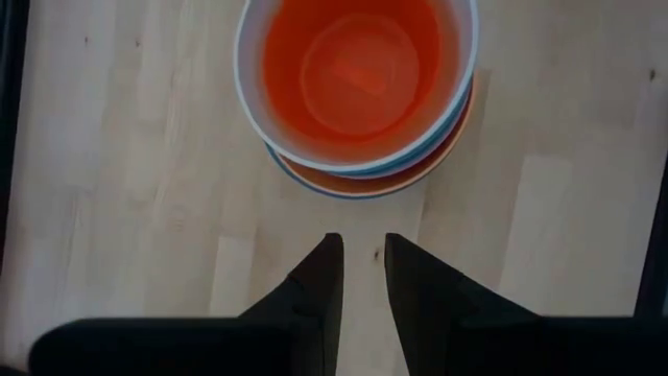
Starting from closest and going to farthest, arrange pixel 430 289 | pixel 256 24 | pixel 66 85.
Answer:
pixel 430 289
pixel 256 24
pixel 66 85

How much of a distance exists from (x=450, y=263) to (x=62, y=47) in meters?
0.525

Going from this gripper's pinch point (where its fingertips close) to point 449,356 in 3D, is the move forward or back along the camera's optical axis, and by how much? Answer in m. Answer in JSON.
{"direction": "back", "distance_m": 0.047}

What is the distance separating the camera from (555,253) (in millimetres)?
322

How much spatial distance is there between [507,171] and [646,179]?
12.0 cm

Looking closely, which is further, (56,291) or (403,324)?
(56,291)

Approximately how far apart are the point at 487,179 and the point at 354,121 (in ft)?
0.540

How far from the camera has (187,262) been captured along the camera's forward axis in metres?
0.392

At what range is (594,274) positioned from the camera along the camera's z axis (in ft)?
1.040

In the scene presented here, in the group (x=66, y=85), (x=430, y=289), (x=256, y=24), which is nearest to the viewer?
(x=430, y=289)

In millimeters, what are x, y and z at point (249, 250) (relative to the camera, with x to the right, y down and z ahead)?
(-97, 66, 378)

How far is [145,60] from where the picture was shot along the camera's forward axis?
39.4 cm

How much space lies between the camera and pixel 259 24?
0.733 ft

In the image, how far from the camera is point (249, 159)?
0.374 m

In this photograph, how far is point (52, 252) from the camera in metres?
0.427

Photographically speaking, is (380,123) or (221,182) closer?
(380,123)

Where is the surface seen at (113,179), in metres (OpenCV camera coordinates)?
(-0.271, -0.015, 0.407)

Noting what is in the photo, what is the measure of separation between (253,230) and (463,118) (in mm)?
249

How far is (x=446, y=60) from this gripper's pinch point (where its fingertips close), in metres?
0.146

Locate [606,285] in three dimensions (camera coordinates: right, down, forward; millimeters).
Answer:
(255, 89, 315)

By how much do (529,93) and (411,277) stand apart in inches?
12.40

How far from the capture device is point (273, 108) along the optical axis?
0.228 m

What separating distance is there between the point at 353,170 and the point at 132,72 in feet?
1.135

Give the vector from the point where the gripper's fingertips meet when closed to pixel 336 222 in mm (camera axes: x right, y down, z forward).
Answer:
(-10, 14, 249)

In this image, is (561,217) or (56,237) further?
(56,237)

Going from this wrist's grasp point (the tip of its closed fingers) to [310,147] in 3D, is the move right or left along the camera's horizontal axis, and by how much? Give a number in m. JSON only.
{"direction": "left", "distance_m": 0.027}

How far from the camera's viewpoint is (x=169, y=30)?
387 mm
